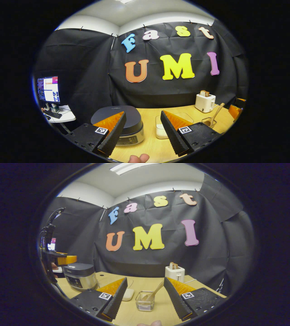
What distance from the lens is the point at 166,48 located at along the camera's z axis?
2.179ft

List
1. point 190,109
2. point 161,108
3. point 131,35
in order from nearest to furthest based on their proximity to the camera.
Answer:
1. point 190,109
2. point 161,108
3. point 131,35

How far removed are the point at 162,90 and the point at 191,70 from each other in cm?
37.1

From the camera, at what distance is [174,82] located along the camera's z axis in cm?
64.6

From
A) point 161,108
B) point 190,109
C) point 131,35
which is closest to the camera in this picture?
point 190,109

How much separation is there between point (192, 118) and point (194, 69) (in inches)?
19.11

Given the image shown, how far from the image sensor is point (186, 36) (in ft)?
1.787

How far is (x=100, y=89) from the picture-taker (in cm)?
81.3

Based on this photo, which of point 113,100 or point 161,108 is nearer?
point 161,108

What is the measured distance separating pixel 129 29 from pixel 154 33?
2.239ft

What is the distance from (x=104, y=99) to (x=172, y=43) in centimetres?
113.1

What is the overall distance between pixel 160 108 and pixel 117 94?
56.3 centimetres

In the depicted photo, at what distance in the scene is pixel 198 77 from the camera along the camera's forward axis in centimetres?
54.3

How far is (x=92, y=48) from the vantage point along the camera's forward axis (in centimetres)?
68.8

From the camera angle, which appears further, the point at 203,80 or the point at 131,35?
the point at 131,35

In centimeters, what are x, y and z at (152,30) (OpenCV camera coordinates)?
(11.1, -79.4, 72.9)

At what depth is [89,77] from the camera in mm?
699

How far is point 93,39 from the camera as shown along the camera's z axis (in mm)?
666

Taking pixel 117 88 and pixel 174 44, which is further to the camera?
pixel 117 88

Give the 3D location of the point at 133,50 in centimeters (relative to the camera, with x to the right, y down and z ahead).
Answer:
(-13.9, -45.8, 83.8)

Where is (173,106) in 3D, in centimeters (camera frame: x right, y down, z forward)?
(30.8, 29.1, 67.3)

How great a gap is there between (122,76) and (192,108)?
87.8 cm

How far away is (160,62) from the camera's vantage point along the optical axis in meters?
0.695
